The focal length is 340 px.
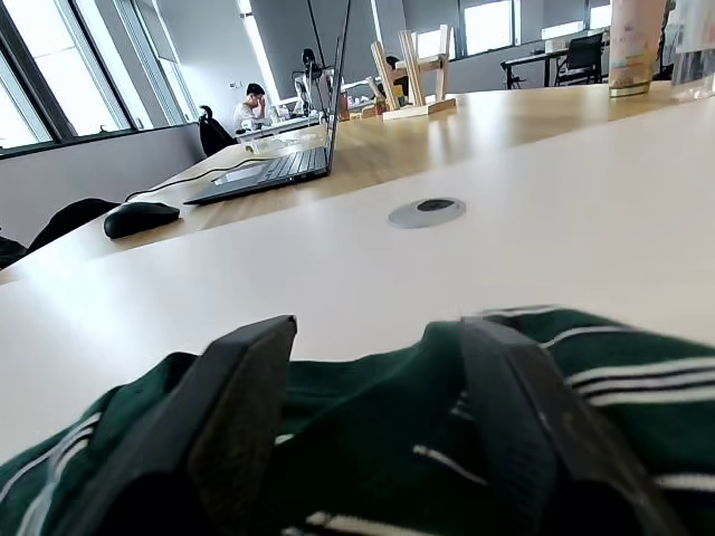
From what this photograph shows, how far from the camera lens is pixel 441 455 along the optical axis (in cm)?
9.1

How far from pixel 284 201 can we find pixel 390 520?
416 mm

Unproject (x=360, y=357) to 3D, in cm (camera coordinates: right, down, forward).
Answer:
(-0.2, 2.8, 14.3)

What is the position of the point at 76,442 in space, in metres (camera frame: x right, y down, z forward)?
(-0.105, 0.055, 0.121)

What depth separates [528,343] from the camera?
7.4cm

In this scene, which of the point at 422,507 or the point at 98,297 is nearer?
the point at 422,507

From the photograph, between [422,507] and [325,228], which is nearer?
[422,507]

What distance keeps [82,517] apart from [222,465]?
0.067ft

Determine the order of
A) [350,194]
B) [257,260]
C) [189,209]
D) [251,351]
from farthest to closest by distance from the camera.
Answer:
[189,209] → [350,194] → [257,260] → [251,351]

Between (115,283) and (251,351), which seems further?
(115,283)

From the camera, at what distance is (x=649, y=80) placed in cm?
51.0

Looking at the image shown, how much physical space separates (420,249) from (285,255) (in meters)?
0.108

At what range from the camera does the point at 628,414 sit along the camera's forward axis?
0.302ft

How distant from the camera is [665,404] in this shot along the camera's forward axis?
92 millimetres

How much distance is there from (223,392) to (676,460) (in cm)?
10.4

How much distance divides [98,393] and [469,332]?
0.587 feet

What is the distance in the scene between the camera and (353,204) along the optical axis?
32.8 centimetres

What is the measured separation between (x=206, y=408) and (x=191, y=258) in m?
0.279

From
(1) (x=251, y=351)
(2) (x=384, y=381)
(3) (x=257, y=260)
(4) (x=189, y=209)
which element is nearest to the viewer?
(1) (x=251, y=351)

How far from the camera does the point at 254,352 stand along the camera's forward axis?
2.94 inches

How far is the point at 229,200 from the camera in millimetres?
518

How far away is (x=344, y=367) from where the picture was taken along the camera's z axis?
13.1cm

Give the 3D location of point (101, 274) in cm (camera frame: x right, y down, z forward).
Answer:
(-24.9, -1.6, 31.9)
